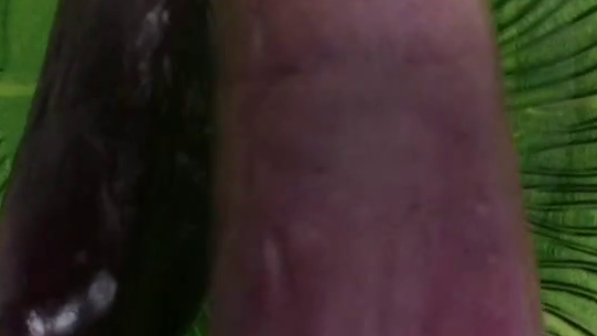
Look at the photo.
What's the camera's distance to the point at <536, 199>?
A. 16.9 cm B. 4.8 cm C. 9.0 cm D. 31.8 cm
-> A
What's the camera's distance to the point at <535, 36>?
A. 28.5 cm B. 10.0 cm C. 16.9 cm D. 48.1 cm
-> C
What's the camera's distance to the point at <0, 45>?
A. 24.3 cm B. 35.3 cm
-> A
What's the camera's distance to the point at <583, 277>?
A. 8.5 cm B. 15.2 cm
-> B
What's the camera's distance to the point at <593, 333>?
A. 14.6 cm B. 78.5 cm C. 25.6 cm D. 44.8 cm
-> A
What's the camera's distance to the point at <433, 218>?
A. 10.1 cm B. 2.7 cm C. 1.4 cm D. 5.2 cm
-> A
